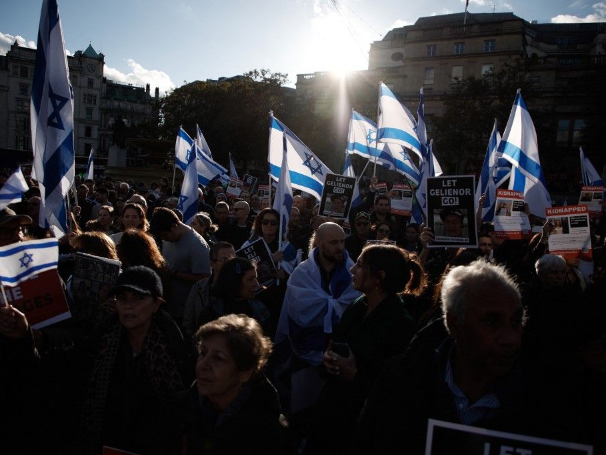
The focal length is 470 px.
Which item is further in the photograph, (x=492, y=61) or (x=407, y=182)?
(x=492, y=61)

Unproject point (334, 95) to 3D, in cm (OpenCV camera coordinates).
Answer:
(274, -1164, 4154)

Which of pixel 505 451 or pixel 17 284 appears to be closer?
pixel 505 451

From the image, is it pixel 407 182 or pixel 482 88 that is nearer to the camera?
pixel 407 182

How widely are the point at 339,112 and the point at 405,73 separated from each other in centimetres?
1454

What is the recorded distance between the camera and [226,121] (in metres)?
40.7

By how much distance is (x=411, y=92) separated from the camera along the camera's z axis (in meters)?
49.3

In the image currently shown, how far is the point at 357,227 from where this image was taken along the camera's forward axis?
6725 millimetres

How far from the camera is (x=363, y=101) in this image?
38.0 m

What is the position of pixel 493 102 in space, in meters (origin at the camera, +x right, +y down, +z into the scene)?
(14.06, -9.23, 35.21)

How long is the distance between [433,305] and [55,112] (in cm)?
364

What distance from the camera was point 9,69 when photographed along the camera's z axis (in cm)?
7575

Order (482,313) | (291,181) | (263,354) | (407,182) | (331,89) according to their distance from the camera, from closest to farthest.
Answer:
(482,313) → (263,354) → (291,181) → (407,182) → (331,89)

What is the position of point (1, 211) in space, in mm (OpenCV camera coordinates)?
(-1983, -103, 3037)

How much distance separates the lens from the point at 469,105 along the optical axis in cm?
3361

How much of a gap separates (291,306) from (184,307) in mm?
1096

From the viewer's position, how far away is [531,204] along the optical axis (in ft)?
25.6

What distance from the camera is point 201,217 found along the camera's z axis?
6392mm

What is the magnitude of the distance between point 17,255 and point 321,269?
230 cm

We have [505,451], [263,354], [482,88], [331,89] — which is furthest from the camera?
[331,89]

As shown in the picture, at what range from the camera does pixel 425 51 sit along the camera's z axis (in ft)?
162

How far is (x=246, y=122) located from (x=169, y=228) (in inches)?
1469

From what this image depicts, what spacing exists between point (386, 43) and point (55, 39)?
60885mm
